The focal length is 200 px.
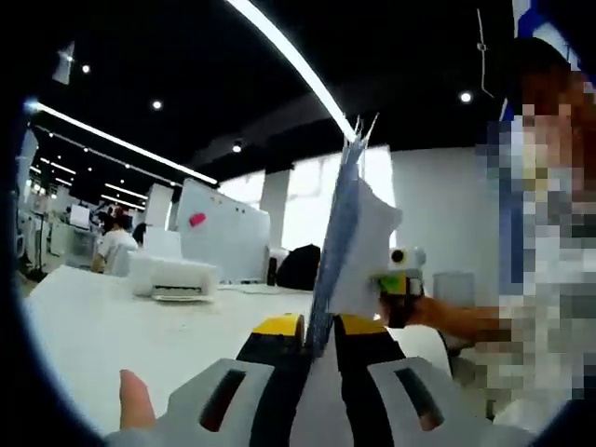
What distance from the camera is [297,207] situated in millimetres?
3214

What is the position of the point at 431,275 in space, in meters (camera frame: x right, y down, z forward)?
(1.407, 0.607, 2.003)

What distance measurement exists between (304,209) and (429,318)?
2906 millimetres

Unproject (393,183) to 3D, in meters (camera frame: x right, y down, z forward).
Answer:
(1.091, -0.561, 2.523)

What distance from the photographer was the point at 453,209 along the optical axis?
2.033 meters

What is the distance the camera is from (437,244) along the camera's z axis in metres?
2.058

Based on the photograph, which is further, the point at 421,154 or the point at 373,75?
the point at 421,154

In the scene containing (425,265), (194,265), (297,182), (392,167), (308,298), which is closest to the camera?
(194,265)

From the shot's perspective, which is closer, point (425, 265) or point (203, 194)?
point (203, 194)

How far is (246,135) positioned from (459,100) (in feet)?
10.616

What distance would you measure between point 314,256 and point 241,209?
67.1 cm

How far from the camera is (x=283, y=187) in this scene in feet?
11.412

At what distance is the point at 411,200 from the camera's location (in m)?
2.351

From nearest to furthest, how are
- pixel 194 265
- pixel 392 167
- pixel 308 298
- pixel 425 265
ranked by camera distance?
pixel 194 265
pixel 308 298
pixel 425 265
pixel 392 167

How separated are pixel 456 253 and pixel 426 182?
39.74 inches

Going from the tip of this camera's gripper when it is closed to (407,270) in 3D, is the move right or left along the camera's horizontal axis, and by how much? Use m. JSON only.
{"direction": "right", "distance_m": 0.161}

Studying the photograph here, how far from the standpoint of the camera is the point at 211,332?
0.385 metres

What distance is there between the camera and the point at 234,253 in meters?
1.329

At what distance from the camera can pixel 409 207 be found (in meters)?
2.343

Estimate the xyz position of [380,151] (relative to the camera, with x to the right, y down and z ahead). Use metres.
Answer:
(1.003, -1.113, 2.725)

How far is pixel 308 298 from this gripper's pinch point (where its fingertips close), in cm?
101.7

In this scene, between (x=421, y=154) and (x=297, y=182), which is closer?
(x=421, y=154)

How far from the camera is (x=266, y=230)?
1706mm

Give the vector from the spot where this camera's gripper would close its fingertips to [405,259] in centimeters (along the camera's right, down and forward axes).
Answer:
(16.1, 1.0, 18.8)

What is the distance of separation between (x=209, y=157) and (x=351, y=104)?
303.1cm

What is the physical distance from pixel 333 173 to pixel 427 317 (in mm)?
2932

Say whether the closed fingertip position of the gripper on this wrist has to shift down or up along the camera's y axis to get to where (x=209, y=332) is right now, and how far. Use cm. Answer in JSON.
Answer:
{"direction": "down", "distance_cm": 21.8}
